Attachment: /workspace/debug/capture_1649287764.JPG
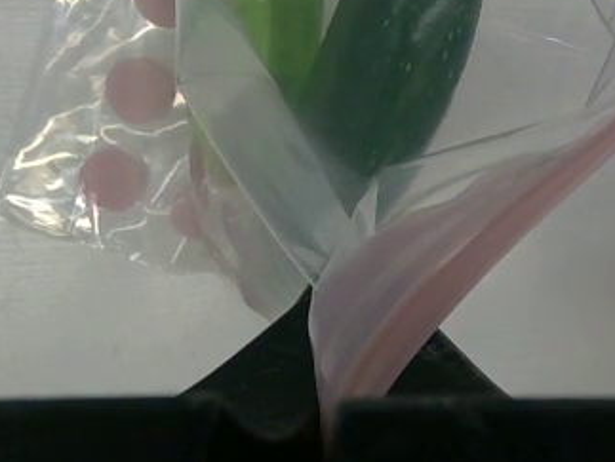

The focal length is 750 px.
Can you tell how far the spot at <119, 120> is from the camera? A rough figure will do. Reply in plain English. I'd estimate 31 cm.
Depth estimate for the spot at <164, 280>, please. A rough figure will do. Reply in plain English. That's 33 cm.
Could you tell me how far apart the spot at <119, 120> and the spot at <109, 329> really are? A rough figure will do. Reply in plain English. Straight line: 9 cm.
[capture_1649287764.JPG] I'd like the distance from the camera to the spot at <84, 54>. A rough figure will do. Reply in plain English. About 30 cm from the camera.
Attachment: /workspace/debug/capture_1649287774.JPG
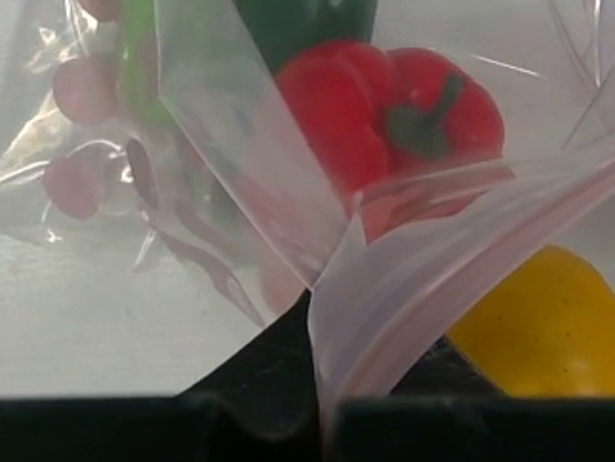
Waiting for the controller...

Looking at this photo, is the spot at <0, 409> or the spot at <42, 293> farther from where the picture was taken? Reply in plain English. It's the spot at <42, 293>.
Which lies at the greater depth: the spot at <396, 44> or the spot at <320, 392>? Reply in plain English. I'd go with the spot at <396, 44>.
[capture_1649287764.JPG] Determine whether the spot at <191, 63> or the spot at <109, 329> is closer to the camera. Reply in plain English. Going with the spot at <191, 63>.
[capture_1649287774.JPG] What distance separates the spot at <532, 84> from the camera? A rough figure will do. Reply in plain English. Estimated at 32 cm.
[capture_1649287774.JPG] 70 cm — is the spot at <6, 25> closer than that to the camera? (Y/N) Y
